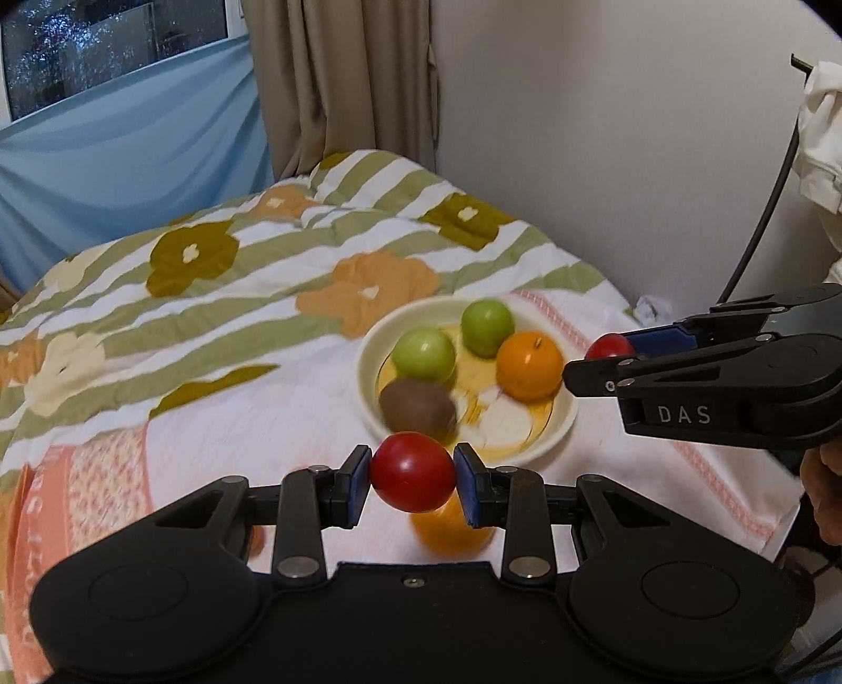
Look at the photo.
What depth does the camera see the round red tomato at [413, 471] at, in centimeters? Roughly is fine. That's 13 cm.
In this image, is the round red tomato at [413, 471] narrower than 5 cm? yes
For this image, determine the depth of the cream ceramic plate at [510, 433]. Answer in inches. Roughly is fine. The depth is 12 in.
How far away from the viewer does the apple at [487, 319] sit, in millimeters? 356 mm or so.
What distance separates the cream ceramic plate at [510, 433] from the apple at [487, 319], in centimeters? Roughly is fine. approx 11 cm
